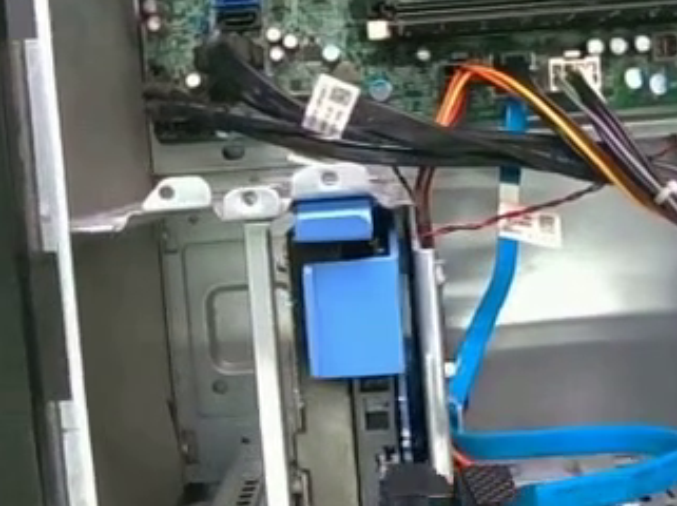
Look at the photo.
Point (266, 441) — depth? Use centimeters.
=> Point (266, 441) sits about 19.8 centimeters away.
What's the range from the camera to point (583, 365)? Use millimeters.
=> Approximately 350 millimeters.
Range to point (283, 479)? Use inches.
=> That's 7.8 inches.
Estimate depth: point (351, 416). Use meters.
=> It's roughly 0.198 meters from the lens.
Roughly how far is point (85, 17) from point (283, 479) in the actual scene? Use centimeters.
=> I'd say 14.9 centimeters.
